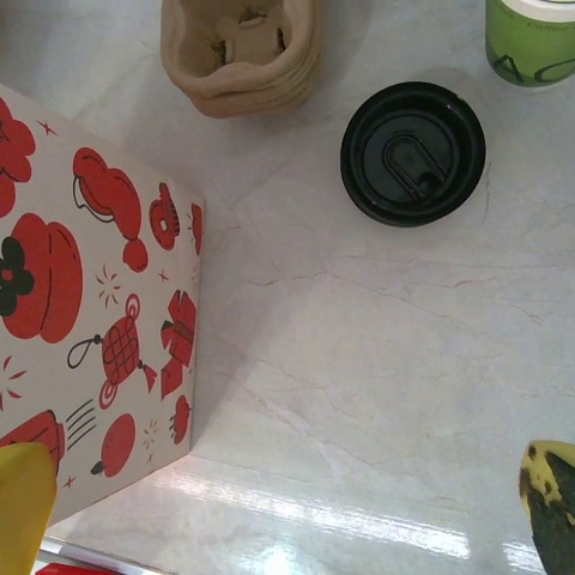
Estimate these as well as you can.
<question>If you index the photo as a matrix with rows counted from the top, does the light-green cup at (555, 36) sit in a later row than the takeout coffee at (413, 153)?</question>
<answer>no</answer>
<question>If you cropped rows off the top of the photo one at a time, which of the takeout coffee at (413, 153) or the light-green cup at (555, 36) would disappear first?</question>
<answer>the light-green cup</answer>
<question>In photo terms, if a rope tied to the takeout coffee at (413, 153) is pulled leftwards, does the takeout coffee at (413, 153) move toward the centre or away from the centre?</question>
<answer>toward the centre</answer>
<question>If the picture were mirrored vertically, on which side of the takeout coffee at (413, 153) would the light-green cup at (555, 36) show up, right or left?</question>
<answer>right</answer>
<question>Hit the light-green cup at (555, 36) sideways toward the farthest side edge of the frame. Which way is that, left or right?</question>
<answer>left</answer>
